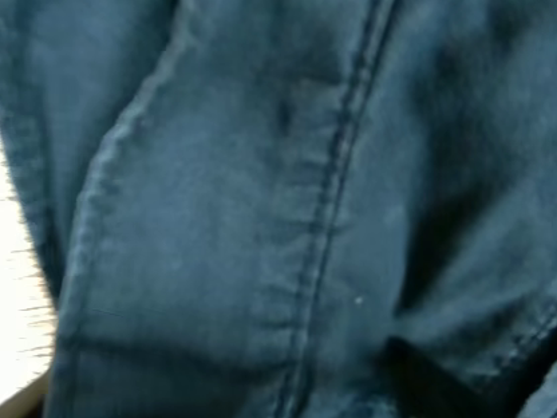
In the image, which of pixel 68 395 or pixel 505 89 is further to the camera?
pixel 505 89

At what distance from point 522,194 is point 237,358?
79 millimetres

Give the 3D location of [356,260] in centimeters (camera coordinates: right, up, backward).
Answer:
(1.6, -1.1, -9.4)

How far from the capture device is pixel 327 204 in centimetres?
8.8

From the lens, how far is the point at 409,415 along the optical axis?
0.083 m

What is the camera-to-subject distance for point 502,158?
0.104 metres

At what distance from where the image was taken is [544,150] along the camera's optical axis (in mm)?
107

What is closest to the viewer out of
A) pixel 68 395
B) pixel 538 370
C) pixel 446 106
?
pixel 68 395

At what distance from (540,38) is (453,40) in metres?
0.023

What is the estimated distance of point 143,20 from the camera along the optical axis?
74 millimetres

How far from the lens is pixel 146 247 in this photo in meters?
0.079

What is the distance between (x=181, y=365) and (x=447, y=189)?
0.227 feet

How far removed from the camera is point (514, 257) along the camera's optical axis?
11.4cm

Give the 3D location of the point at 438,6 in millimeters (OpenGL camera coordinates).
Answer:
(32, 41, -89)

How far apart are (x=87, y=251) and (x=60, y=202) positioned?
0.011 metres

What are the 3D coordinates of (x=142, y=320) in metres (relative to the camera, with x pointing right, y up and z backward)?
(-0.025, -0.021, -0.080)

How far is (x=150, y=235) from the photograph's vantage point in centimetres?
7.9

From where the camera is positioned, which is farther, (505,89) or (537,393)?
(537,393)

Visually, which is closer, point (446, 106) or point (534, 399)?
point (446, 106)

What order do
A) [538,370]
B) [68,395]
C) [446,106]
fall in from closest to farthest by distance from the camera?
[68,395]
[446,106]
[538,370]

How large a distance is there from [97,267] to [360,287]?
0.178 ft

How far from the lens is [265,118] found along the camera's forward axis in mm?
82
